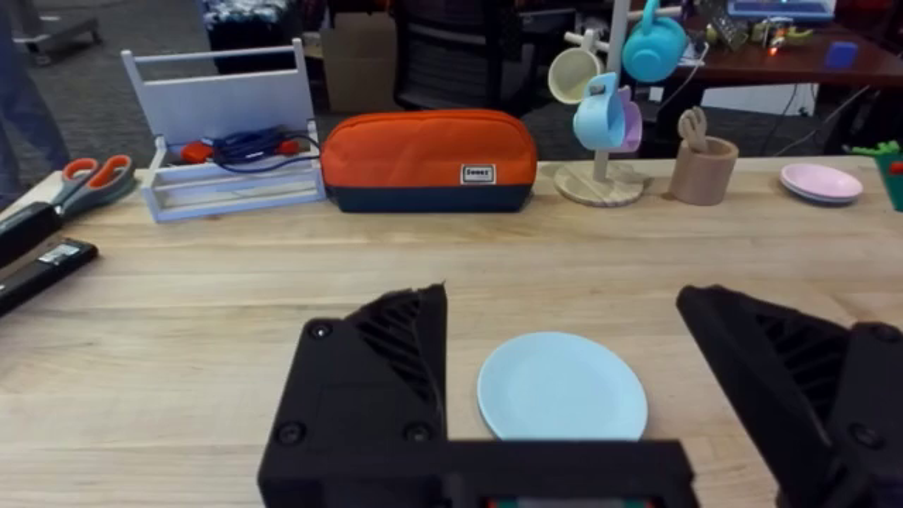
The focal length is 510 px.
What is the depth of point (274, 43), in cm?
287.5
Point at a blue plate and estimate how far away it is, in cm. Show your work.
Pixel: (559, 390)
Opposite edges: (479, 385), (641, 385)
Size in pixels = 641 - 479 = 162 px
Actual size ≈ 11.3 cm
Depth = focal length * actual size / size in pixels = 510 * 11.3 / 162 = 35.6 cm
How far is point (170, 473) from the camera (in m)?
0.318
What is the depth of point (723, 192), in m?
0.568
